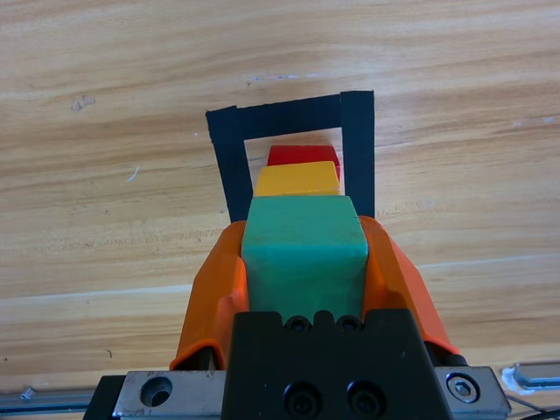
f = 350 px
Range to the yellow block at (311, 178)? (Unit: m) 0.159 m
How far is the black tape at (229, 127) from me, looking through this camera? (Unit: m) 0.217 m
